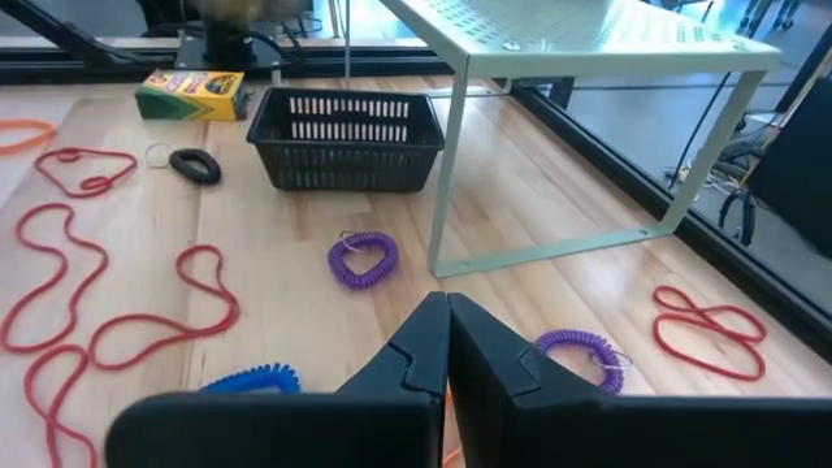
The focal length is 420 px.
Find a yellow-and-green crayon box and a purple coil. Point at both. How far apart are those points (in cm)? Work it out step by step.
Yellow-and-green crayon box: pixel (180, 95), depth ~ 43.4 cm
Purple coil: pixel (362, 239), depth ~ 31.6 cm
Difference in the image plane ~ 25.3 cm
Depth difference = 43.4 - 31.6 = 11.8 cm
Straight-line distance = sqrt(difference in the image plane**2 + depth difference**2) = sqrt(25.3**2 + 11.8**2) = 27.9 cm
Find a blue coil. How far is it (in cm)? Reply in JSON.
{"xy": [273, 376], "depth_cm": 22.3}
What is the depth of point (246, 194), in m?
0.36
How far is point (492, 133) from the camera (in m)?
0.49
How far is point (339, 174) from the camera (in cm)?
35.3
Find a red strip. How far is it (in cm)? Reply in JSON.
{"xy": [700, 319], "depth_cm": 29.2}
